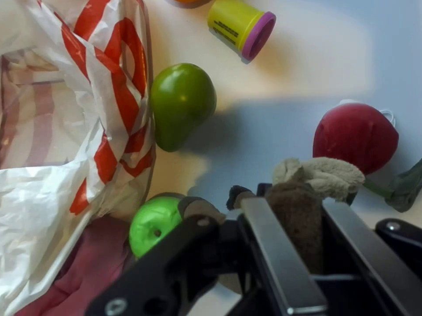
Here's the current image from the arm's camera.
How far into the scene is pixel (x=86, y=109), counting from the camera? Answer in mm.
340 millimetres.
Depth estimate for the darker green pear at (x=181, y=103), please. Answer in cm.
31.5 centimetres.
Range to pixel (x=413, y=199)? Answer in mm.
327 millimetres.
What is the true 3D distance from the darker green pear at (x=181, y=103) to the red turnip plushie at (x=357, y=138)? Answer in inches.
6.5 inches.
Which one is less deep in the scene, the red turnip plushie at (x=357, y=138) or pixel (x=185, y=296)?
Pixel (x=185, y=296).
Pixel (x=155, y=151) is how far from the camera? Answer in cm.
37.7 centimetres.
